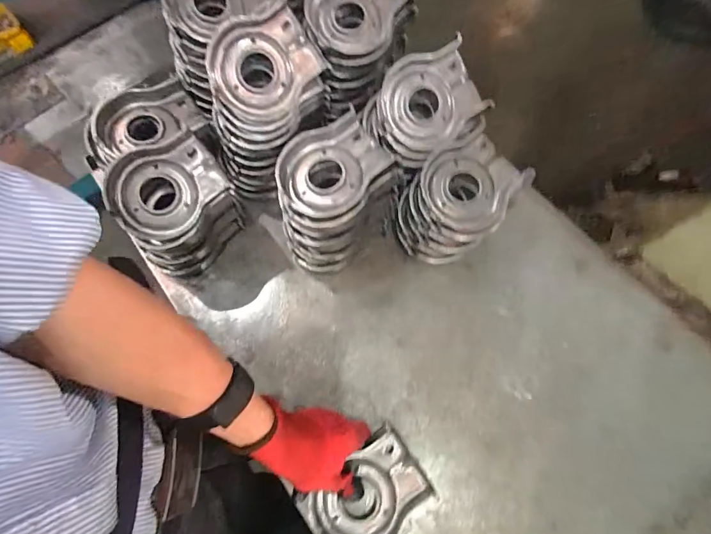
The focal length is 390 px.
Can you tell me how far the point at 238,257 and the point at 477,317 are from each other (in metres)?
0.33

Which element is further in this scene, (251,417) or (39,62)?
(39,62)

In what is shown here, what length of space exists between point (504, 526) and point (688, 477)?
0.21m

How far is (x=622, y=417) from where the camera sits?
45.1 cm

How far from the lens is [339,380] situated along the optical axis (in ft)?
1.58

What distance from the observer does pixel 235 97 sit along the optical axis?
1.485 ft

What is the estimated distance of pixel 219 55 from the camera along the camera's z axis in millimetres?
437

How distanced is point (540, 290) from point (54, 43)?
1944 millimetres

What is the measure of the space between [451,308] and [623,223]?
33.84 inches

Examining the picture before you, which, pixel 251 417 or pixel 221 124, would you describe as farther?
pixel 221 124

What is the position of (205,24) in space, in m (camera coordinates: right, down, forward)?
(-0.180, -0.292, 0.470)

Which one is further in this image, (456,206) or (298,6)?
(298,6)

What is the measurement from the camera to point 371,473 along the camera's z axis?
1.427ft

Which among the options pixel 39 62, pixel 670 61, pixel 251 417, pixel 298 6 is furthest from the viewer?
pixel 39 62

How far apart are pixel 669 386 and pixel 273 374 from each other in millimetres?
473

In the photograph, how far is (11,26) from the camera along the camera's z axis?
1.49 metres

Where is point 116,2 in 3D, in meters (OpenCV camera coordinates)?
(-0.954, -1.056, 1.562)

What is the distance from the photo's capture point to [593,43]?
151.2cm

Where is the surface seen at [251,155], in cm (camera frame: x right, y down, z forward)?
(-13.0, -14.0, 49.1)

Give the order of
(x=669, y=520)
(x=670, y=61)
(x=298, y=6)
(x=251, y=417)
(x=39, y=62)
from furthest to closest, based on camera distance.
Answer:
(x=39, y=62)
(x=670, y=61)
(x=298, y=6)
(x=669, y=520)
(x=251, y=417)

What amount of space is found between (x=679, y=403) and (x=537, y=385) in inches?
6.41

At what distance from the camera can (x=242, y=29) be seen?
0.43 meters

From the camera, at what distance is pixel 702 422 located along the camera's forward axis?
0.45 m
